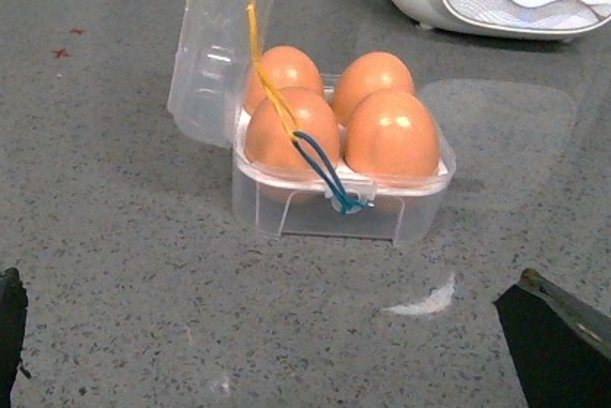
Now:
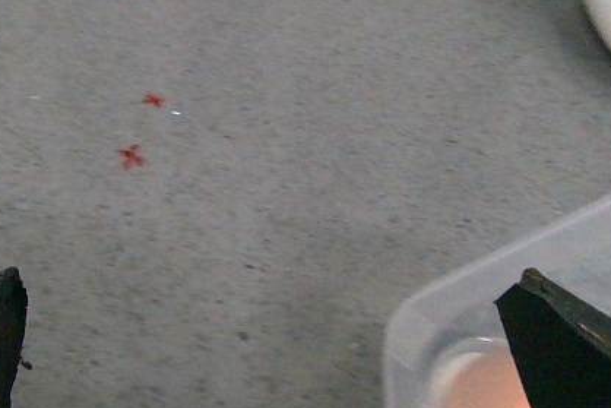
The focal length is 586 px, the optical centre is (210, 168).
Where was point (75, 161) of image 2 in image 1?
[20, 57]
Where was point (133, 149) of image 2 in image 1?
[61, 51]
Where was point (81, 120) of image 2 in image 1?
[24, 41]
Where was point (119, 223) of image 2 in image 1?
[51, 78]
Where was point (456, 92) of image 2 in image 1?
[289, 27]
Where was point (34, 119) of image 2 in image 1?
out of view
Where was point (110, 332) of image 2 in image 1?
[44, 117]
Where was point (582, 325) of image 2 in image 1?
on the gripper
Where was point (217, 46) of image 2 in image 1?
[123, 10]
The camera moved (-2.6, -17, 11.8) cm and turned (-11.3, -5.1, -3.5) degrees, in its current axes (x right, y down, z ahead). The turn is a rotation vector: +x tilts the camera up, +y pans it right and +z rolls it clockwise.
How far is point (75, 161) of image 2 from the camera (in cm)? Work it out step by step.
In image 1: (20, 57)
Lens distortion: small
Without the rotation = (20, 57) rotated by (11.3, 5.1, 3.5) degrees = (78, -75)
Shift in y = -75 - 161 = -236 px
Pixels from centre = -75 - 168 = -243 px
Depth = (focal length × move down - pixels from centre × move ahead) / shift = (586 × (-17) - (-243) × 11.8) / (-236) = (-9962 - (-2867.4)) / (-236) = -7094.6 / (-236) = 30.1 cm
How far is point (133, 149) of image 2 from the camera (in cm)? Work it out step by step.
In image 1: (61, 51)
Lens distortion: small
Without the rotation = (61, 51) rotated by (11.3, 5.1, 3.5) degrees = (119, -80)
Shift in y = -80 - 149 = -229 px
Pixels from centre = -80 - 168 = -248 px
Depth = (focal length × move down - pixels from centre × move ahead) / shift = (586 × (-17) - (-248) × 11.8) / (-229) = (-9962 - (-2926.4)) / (-229) = -7035.6 / (-229) = 30.7 cm
